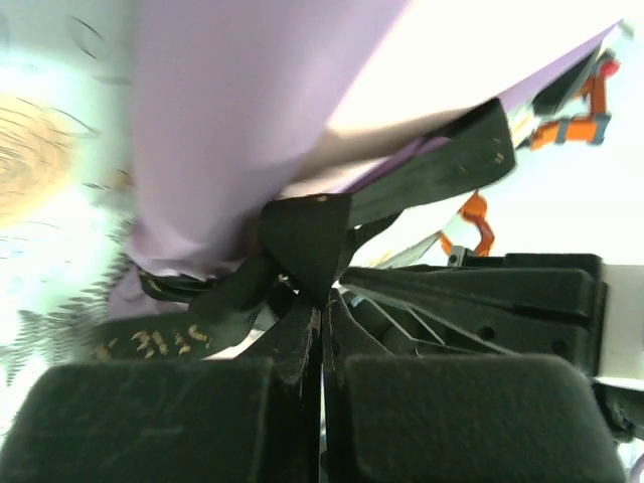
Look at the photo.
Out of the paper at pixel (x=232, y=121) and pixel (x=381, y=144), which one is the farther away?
Farther: pixel (x=381, y=144)
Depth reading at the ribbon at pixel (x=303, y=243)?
I'd estimate 12.7 cm.
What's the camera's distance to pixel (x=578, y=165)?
It's about 69.1 cm away.
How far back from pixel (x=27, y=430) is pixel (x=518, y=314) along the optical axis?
Estimated 16.8 cm.
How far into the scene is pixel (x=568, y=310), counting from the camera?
Looks like 18.6 cm.
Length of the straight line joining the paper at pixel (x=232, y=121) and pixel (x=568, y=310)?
The distance is about 17.7 cm.
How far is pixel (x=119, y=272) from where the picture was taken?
The camera is 17.6 cm from pixel (x=119, y=272).
